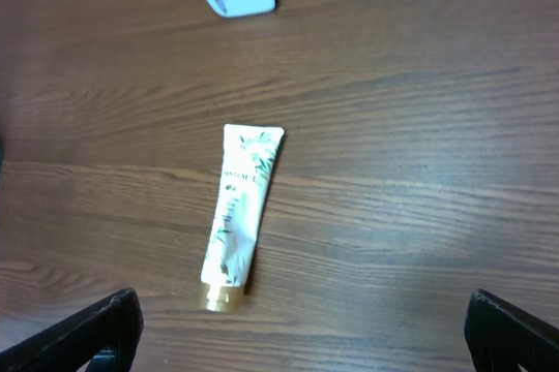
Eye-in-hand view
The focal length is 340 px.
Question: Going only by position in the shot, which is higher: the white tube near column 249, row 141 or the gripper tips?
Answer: the white tube near column 249, row 141

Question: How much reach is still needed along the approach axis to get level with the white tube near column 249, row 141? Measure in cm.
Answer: 30.8 cm

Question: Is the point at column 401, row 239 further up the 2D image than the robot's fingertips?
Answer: yes

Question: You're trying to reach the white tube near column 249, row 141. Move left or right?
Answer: left

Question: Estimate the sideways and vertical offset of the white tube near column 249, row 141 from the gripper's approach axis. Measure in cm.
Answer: left by 6.2 cm; down by 4.6 cm

